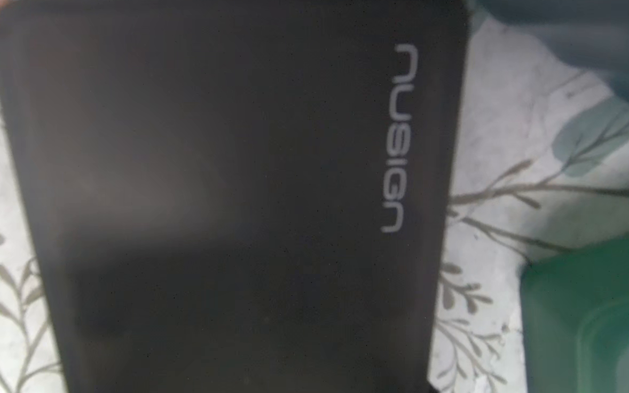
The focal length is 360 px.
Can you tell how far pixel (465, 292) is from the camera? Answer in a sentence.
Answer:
Pixel (465, 292) has a depth from the camera of 9.5cm.
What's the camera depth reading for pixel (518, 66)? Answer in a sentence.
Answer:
Pixel (518, 66) sits 8.1cm from the camera.
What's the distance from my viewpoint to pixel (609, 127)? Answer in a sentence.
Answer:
Pixel (609, 127) lies at roughly 8.8cm from the camera.
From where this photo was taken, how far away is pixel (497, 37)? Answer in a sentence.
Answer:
The camera's distance to pixel (497, 37) comes out to 7.8cm.
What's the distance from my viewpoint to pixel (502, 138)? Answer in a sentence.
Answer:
Relative to the camera, pixel (502, 138) sits at a depth of 8.5cm.
